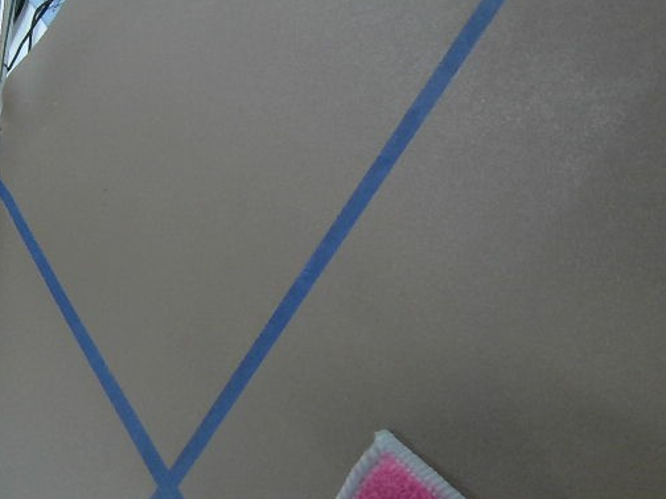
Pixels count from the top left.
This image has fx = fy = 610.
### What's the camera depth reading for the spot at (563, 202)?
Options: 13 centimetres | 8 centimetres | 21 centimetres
21 centimetres

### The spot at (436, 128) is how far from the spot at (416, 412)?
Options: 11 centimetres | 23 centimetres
11 centimetres

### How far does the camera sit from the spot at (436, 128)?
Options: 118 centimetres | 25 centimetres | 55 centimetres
25 centimetres

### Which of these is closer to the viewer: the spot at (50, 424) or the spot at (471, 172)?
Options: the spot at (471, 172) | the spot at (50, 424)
the spot at (471, 172)

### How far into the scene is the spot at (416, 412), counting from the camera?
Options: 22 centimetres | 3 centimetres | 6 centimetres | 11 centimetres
22 centimetres

